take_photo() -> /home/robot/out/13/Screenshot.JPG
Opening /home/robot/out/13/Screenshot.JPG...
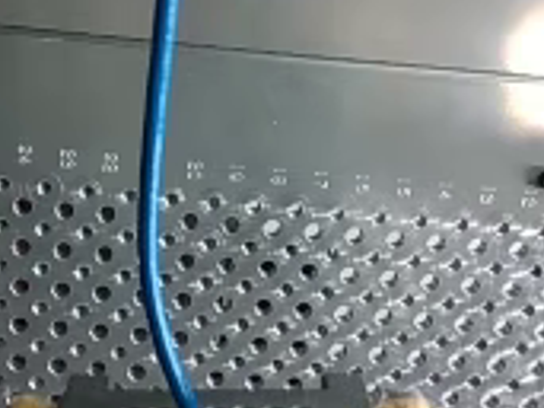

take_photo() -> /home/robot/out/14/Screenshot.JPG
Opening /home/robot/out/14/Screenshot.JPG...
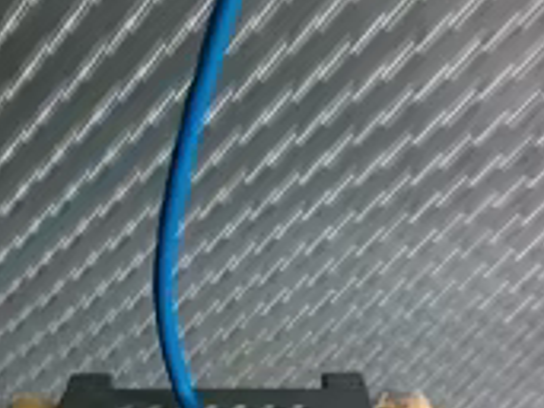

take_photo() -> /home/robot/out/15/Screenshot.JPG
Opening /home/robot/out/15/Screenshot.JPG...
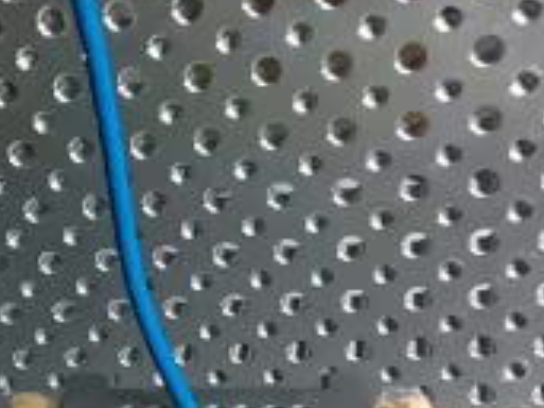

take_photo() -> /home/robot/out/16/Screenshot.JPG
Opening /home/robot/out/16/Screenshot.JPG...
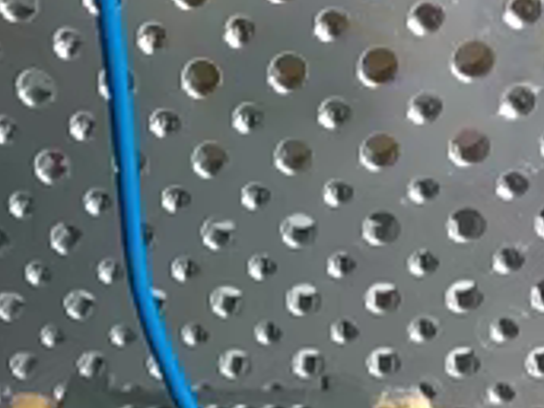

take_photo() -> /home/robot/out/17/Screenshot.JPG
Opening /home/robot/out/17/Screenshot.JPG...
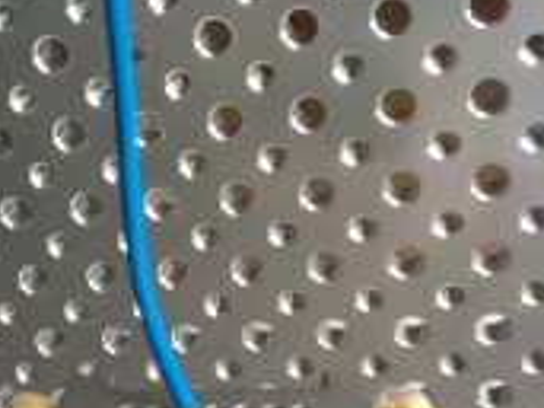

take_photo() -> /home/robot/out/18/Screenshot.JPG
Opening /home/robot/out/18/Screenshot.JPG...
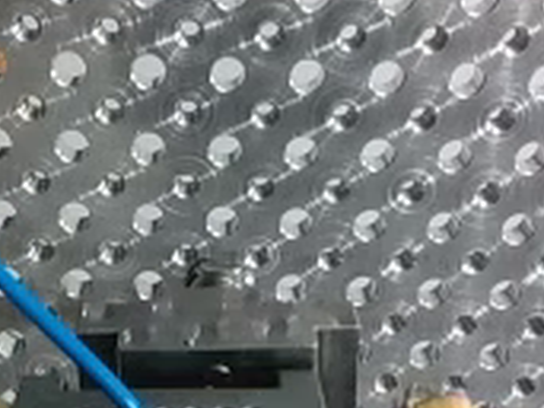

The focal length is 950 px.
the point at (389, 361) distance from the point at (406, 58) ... 3.5 in
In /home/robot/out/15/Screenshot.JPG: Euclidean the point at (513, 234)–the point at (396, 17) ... 3.0 in
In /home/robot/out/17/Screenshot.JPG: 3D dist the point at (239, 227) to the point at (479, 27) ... 2.9 in
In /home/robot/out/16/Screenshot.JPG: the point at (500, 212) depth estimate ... 9.1 in
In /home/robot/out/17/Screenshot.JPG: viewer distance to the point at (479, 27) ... 8.5 in
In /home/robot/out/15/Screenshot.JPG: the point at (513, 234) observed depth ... 11.7 in
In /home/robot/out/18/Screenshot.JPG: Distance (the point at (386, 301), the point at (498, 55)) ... 2.9 in
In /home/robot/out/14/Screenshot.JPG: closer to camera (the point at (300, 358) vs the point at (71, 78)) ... the point at (71, 78)
